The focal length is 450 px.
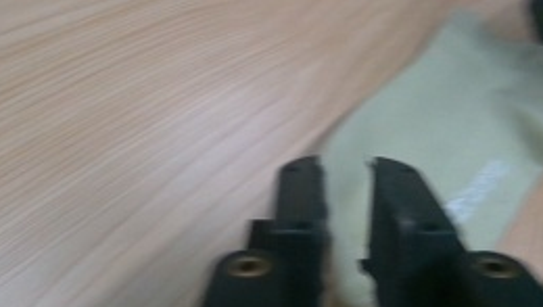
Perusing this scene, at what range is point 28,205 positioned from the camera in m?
0.15

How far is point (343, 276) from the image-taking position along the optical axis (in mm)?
146

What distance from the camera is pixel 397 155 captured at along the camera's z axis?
0.18 meters

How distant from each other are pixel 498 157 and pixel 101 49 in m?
0.17

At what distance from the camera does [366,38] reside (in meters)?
0.22

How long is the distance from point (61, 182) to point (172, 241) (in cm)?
4.1

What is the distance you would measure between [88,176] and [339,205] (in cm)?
8.7

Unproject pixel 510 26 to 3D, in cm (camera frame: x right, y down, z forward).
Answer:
(13.5, -7.2, 25.0)

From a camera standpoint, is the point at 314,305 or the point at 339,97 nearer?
the point at 314,305

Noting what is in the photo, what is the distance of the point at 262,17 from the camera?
0.21m

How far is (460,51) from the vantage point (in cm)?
22.9

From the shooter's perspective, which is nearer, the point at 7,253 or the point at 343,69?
the point at 7,253

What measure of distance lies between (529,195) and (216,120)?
0.14 meters

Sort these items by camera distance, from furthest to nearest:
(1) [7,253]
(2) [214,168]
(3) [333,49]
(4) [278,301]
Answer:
(3) [333,49], (2) [214,168], (1) [7,253], (4) [278,301]

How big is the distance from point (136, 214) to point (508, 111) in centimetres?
17.4

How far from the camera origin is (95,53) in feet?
0.60

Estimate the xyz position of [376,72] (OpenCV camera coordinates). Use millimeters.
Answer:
(49, -37, 209)

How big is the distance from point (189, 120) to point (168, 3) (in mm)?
64

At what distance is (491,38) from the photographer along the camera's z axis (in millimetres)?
240

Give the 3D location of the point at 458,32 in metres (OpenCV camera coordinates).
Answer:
(0.099, -0.064, 0.237)

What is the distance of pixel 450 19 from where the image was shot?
0.793 feet

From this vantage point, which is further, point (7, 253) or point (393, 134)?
point (393, 134)

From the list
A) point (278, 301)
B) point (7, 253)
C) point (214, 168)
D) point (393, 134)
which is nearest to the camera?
point (278, 301)
